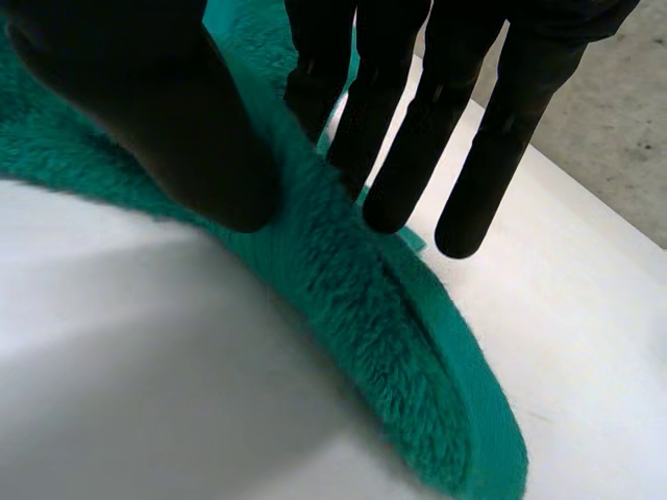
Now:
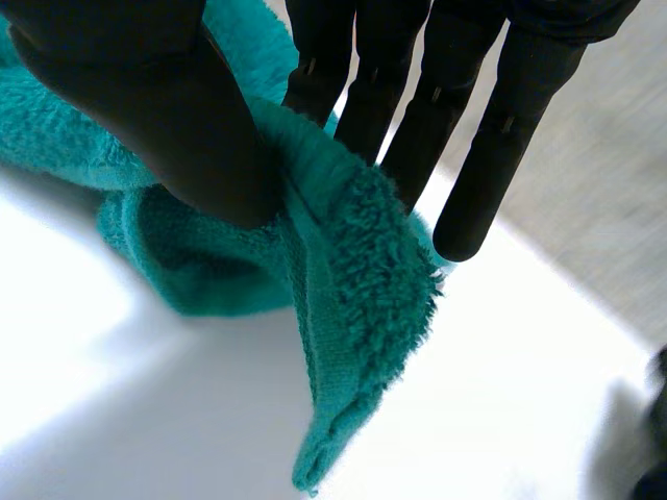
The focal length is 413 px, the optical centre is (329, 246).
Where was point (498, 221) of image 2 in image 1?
[664, 255]
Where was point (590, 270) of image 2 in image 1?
out of view
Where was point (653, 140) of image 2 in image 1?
out of view
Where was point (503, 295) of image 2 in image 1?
out of view
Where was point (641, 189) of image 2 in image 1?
out of view
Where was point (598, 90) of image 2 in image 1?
out of view
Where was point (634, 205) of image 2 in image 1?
out of view
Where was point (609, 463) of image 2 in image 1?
out of view
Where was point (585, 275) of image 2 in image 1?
out of view
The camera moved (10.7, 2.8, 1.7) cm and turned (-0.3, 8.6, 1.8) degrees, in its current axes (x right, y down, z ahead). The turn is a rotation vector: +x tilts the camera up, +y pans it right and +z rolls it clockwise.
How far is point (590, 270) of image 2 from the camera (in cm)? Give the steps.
Same point in image 1: out of view, so can't triangulate
Depth ≈ 50.1 cm
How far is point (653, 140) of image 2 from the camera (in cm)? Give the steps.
Same point in image 1: out of view, so can't triangulate
Depth ≈ 44.1 cm
